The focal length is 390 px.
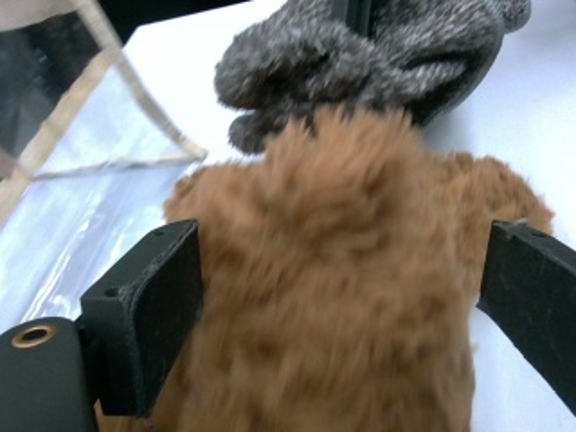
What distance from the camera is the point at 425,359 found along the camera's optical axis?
92mm

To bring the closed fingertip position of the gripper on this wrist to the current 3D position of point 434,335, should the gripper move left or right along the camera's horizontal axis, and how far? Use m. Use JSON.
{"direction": "right", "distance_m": 0.020}

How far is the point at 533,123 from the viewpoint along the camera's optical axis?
0.25m

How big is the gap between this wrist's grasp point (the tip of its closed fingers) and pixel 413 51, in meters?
0.10

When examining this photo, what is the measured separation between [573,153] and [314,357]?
0.23 m

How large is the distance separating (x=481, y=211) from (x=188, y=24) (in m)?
0.46

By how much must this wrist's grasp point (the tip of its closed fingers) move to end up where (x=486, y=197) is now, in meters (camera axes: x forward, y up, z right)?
(0.067, 0.016, 0.079)

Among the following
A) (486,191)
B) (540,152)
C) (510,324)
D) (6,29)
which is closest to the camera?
(510,324)

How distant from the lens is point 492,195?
0.591 ft

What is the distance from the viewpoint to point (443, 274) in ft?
0.32

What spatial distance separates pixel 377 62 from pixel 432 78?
0.03 metres

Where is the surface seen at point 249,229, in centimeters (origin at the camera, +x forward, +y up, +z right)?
(10.0, -0.3, -1.0)

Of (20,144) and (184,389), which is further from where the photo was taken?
(20,144)

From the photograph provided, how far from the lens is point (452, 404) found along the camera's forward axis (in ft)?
0.32

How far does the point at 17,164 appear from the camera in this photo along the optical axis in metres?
0.39

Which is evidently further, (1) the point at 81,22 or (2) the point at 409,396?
(1) the point at 81,22

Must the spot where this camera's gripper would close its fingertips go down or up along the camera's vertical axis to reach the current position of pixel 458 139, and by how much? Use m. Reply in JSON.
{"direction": "up", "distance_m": 0.060}

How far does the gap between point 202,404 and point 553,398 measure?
0.531ft

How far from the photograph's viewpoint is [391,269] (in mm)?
96

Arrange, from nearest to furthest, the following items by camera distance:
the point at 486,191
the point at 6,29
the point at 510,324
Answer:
the point at 510,324 → the point at 486,191 → the point at 6,29

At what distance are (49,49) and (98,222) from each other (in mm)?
135

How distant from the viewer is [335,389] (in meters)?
0.09

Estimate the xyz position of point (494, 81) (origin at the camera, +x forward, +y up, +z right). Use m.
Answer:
(0.282, 0.100, 0.154)

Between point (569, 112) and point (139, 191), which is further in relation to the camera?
point (139, 191)

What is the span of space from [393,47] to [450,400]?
0.14 meters

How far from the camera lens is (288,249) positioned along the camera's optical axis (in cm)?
9.8

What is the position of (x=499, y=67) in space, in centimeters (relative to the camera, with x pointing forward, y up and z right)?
(28.8, 11.3, 16.1)
